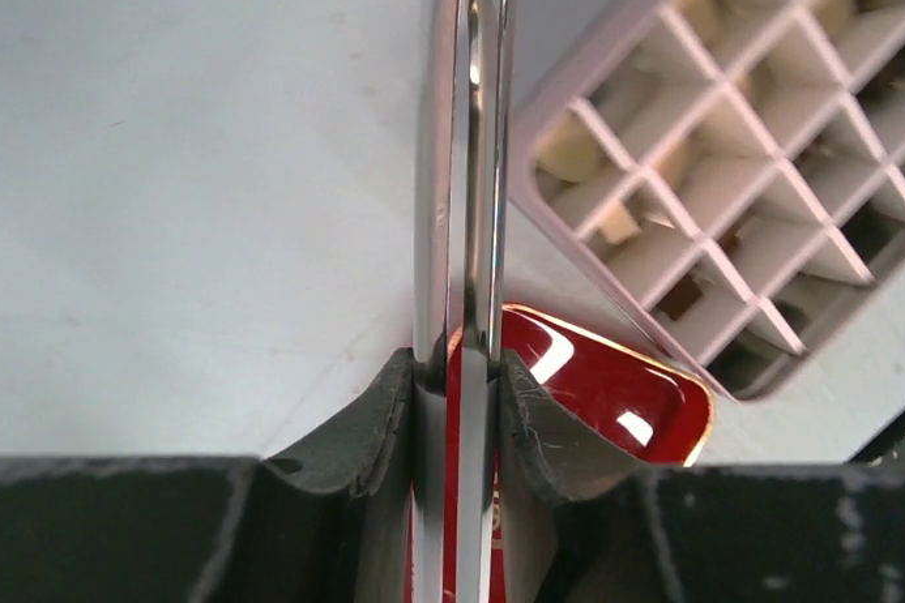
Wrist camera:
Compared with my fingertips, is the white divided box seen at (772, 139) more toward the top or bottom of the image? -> Top
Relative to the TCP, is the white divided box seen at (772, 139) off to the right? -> Yes
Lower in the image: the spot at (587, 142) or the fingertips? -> The fingertips
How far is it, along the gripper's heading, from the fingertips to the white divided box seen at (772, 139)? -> 13.5 centimeters
